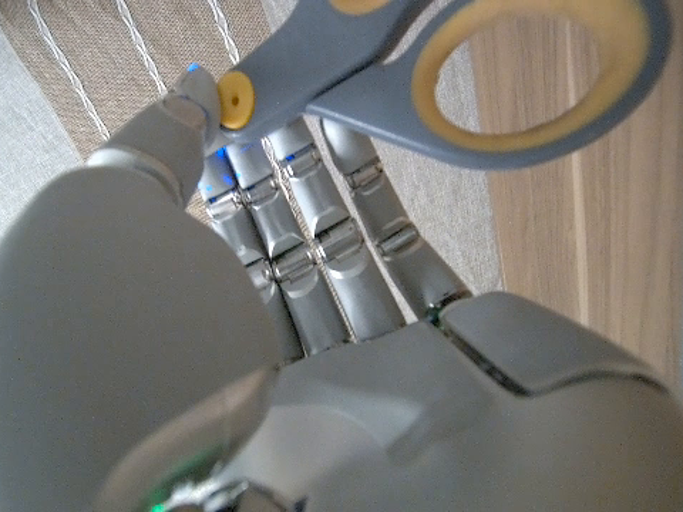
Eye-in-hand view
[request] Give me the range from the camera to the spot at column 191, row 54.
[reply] 0.387 m.
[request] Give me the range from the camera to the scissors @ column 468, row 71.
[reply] 0.428 m.
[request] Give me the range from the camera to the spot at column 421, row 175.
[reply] 0.460 m.
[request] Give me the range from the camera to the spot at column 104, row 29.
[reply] 0.366 m.
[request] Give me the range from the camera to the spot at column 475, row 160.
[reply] 0.081 m.
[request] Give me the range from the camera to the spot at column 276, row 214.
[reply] 0.112 m.
